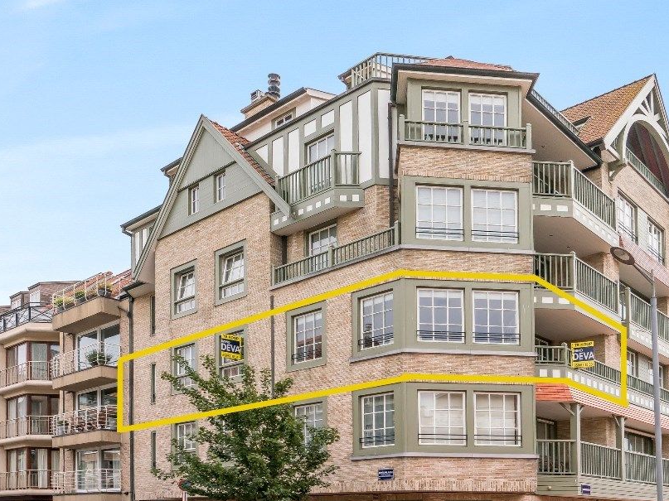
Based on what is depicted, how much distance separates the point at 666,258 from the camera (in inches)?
1617

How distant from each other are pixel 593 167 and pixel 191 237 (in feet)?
46.6

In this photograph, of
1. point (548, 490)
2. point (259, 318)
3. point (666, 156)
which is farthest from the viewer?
point (666, 156)

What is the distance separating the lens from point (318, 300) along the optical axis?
32246mm

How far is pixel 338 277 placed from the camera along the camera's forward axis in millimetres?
31552

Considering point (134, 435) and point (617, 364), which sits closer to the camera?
point (617, 364)

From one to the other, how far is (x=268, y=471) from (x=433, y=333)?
6081 millimetres

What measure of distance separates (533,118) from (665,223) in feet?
38.3

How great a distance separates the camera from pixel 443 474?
27.9 metres

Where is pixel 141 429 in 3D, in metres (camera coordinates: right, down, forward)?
(-7.11, 6.64, 41.39)

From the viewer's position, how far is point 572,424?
2978 centimetres

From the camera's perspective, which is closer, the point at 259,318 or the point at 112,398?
the point at 259,318

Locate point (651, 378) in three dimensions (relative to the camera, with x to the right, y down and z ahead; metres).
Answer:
(11.51, 4.68, 38.92)

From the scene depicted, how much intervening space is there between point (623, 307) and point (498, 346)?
754 centimetres

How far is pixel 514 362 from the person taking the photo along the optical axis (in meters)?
28.8

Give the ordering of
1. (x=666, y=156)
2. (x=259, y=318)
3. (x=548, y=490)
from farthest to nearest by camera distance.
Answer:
1. (x=666, y=156)
2. (x=259, y=318)
3. (x=548, y=490)

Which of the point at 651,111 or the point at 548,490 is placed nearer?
the point at 548,490

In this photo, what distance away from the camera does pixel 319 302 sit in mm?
32211

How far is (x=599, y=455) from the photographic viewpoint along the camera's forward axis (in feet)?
101

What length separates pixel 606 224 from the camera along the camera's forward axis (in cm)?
3301

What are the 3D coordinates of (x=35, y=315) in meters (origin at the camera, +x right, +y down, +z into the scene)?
(-13.68, 3.02, 51.86)

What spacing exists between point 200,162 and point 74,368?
13.1 meters

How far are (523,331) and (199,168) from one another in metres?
15.1
